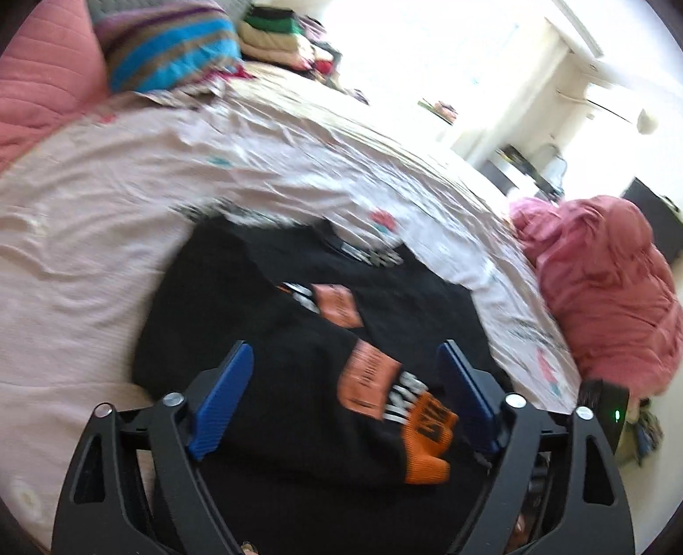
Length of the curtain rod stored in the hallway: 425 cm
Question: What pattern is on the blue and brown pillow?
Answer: It has stripes.

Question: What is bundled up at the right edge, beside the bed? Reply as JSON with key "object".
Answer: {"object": "pink blanket or comforter"}

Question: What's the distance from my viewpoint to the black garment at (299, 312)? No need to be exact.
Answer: 22 centimetres.

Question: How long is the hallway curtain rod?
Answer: The curtain rod stored in the hallway is 425 cm long.

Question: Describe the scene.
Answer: A black garment with orange and white patches lies on a bed covered with a pale, patterned sheet, with a two-jawed gripper in front of it. Pillows and a stack of folded fabrics sit toward the back of the bed. A bundled pink cover is on the right, and bright light comes in from behind.

